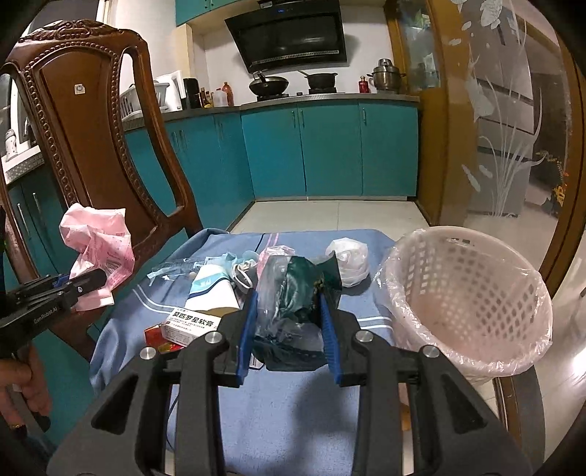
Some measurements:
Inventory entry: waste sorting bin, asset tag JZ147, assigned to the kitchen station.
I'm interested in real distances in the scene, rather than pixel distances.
Prompt: For the log: distance between point x=386, y=386 and point x=274, y=393?
Response: 19.6 cm

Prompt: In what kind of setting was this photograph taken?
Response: The photograph was taken in a domestic kitchen.

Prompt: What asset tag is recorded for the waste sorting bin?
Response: JZ147

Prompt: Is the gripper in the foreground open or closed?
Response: Closed on a crumpled plastic item

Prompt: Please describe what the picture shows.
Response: A black gripper holds a dark, crumpled plastic item above a cloth-covered table strewn with packaging, beside a lined round bin, while a second gripper at the left holds a pink and white wrapper.

